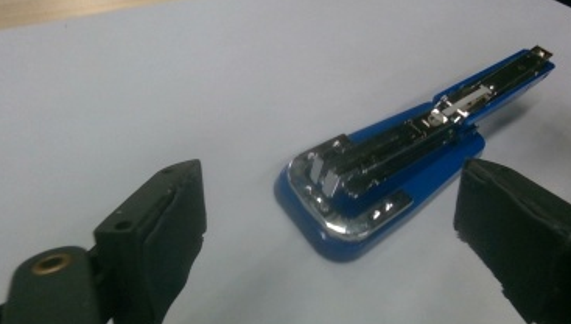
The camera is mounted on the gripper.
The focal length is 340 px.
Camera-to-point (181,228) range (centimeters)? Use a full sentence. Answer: The z-distance from the camera to point (181,228) is 8.3cm.
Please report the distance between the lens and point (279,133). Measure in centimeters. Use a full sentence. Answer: From the viewpoint of this photo, point (279,133) is 20.5cm away.
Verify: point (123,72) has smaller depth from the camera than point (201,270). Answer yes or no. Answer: no
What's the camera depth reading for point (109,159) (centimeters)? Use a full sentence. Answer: The distance between the lens and point (109,159) is 17.8cm.
